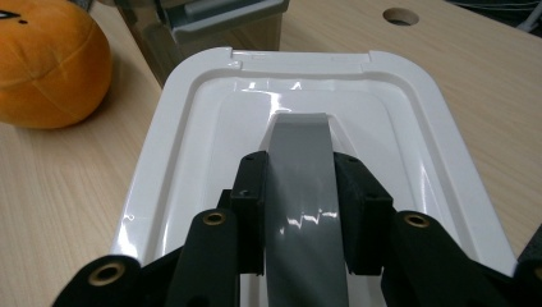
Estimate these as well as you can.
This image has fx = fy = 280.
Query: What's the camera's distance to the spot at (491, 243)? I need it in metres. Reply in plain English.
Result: The camera is separated from the spot at (491, 243) by 0.102 m.
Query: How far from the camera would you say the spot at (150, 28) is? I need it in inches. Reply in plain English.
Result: Measured from the camera, the spot at (150, 28) is 8.2 in away.
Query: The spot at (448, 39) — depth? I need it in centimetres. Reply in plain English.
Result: Looking through the camera, the spot at (448, 39) is about 35.7 cm away.
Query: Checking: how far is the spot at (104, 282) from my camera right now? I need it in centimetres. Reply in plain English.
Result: In this image, the depth of the spot at (104, 282) is roughly 5.3 cm.
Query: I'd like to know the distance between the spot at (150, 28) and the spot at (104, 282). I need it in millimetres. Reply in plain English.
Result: The Euclidean distance from the spot at (150, 28) to the spot at (104, 282) measures 205 mm.
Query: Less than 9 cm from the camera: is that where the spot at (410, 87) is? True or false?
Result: False
